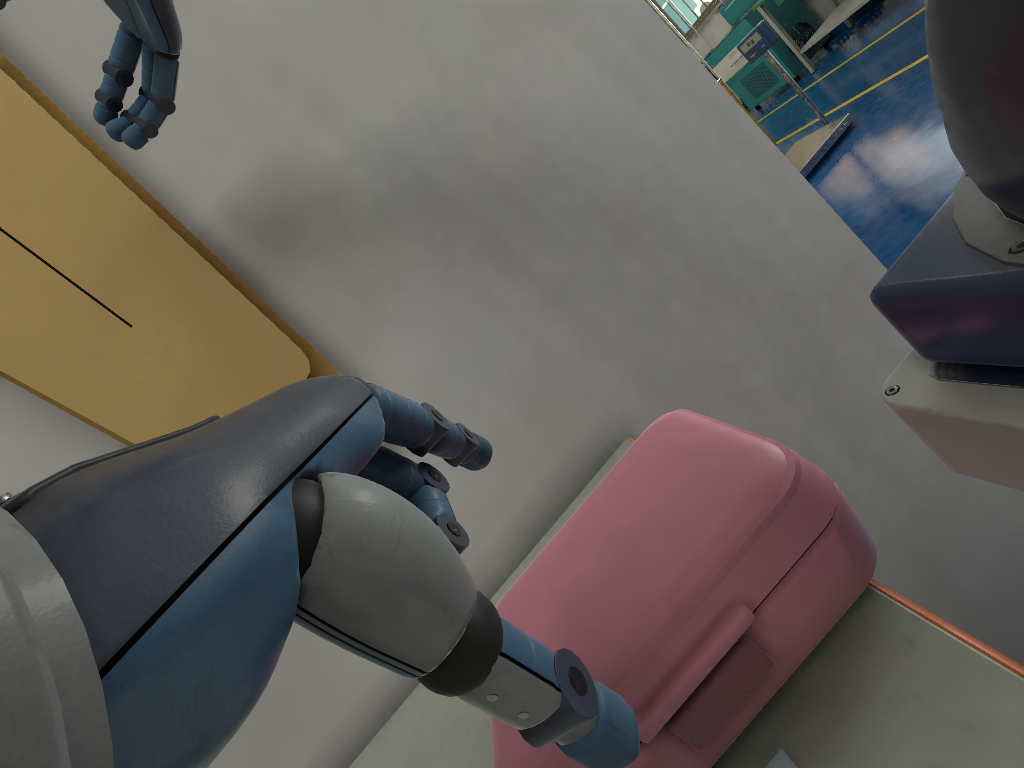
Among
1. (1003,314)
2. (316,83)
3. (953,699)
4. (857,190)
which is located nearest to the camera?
(1003,314)

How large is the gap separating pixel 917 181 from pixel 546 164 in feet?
7.548

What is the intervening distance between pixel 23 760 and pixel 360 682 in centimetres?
58.3

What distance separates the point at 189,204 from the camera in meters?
0.438

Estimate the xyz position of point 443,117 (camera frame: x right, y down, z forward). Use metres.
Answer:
(-0.068, -0.265, 0.460)

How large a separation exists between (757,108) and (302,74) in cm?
653.0

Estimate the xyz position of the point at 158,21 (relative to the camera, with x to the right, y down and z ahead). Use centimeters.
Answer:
(-23.4, -24.0, 30.6)

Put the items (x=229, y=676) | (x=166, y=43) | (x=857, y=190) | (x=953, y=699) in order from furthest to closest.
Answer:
(x=857, y=190), (x=166, y=43), (x=953, y=699), (x=229, y=676)

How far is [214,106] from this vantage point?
0.432m

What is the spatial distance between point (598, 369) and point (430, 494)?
1.281 feet

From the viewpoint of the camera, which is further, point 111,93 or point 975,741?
point 111,93

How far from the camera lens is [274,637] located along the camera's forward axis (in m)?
0.063

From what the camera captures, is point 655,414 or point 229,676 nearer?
point 229,676

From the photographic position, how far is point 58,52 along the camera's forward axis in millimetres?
411

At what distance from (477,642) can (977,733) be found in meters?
0.187

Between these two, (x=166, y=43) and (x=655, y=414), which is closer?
(x=166, y=43)

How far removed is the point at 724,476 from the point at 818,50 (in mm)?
6858

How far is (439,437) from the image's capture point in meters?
0.153

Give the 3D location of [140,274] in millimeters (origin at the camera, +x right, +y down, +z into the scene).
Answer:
(-304, -90, 378)

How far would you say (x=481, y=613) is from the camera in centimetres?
8.9

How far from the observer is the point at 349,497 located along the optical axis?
0.251 ft

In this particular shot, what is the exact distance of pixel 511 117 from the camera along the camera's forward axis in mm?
468

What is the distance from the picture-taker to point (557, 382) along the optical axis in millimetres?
505
